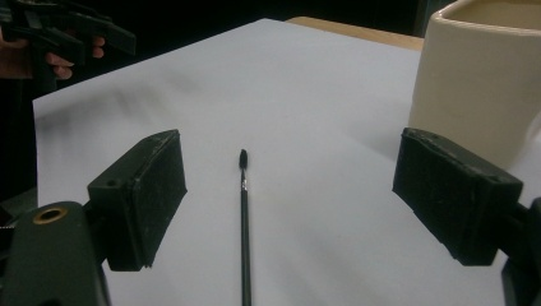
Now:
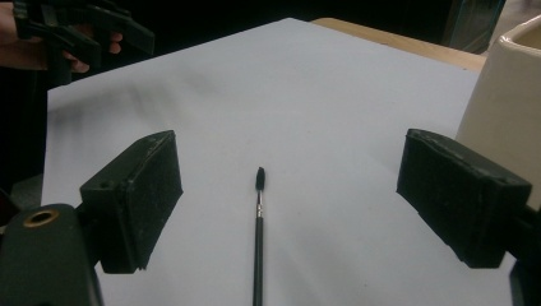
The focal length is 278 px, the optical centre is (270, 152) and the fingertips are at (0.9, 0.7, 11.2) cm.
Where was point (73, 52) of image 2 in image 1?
[57, 52]
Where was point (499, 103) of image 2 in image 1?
[441, 80]
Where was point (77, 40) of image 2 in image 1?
[61, 39]
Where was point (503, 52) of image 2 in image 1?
[435, 28]
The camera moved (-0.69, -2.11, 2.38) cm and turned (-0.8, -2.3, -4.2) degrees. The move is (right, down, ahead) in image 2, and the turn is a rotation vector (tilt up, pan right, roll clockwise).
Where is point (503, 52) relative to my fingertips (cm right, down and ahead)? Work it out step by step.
Same point in image 1: (435, 28)
Lens distortion: small
Corrected for the turn = (435, 28) rotated by (0.8, 2.3, 4.2) degrees = (461, 33)
Parallax in x = 461 − 503 = -42 px
Pixels from centre = 461 − 270 = 191 px
Depth = (focal length × move right − pixels from centre × move ahead) / parallax = (278 × (-0.69) − 191 × 2.38) / (-42) = (-191.82 − 454.58) / (-42) = -646.4 / (-42) = 15.4 cm
Right of the camera = (x − centre x) × depth / focal length = (503 − 270) × 15.4 / 278 = 12.9 cm
Down from the camera = (y − centre y) × depth / focal length = (52 − 152) × 15.4 / 278 = -5.5 cm
Offset = (right, down, depth) − fingertips = (12.9, -5.5, 15.4) − (0.9, 0.7, 11.2) = (12.0, -6.2, 4.2) cm
Would the fingertips close on that exact spot? no
